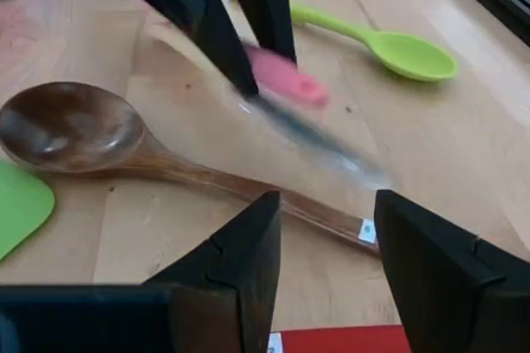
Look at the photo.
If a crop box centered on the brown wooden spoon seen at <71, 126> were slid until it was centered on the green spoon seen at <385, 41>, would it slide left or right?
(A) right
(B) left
(A) right
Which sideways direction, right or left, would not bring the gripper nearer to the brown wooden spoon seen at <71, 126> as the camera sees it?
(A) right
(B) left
(A) right
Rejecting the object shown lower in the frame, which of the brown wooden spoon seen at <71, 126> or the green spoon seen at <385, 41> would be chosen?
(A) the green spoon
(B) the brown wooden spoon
(A) the green spoon
